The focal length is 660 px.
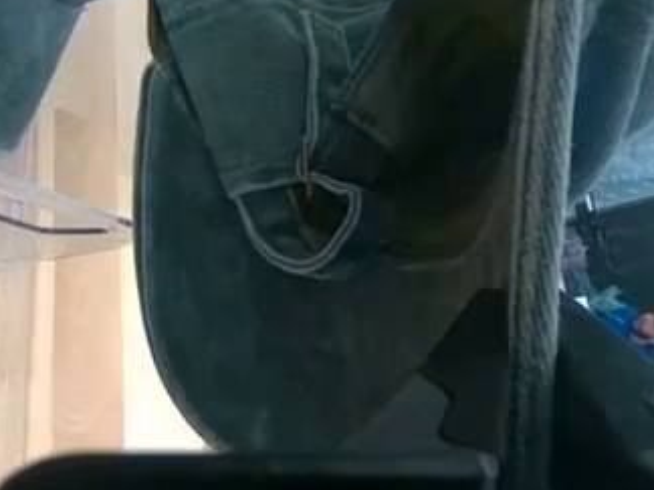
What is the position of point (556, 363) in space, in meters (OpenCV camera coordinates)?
(0.028, 0.014, 0.077)

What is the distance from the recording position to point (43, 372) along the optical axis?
0.347 m

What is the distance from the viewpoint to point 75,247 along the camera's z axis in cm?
38.2

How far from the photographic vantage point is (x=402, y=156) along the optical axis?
0.152 m

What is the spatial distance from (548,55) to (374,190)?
0.081 m

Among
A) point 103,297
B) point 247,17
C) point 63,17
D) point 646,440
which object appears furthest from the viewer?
point 103,297

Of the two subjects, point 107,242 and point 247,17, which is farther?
point 107,242

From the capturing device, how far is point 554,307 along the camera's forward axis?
3.29 inches

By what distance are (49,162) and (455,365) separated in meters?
0.348

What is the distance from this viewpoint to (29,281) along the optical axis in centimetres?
35.1

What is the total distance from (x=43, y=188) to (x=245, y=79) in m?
0.233

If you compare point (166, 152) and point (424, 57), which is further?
point (166, 152)

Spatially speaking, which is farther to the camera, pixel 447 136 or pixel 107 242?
pixel 107 242

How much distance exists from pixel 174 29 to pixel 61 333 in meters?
0.229

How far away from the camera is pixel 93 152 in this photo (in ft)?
1.344

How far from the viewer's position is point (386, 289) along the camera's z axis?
157mm

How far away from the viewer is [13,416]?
327mm

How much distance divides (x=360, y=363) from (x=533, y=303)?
0.080 meters

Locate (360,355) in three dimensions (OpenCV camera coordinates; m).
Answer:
(0.009, 0.026, 0.159)

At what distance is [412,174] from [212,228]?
0.056 meters

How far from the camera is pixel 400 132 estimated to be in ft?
0.489

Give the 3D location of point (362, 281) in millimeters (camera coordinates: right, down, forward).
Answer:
(9, 9, 162)

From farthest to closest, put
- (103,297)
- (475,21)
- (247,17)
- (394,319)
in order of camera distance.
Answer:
1. (103,297)
2. (247,17)
3. (394,319)
4. (475,21)
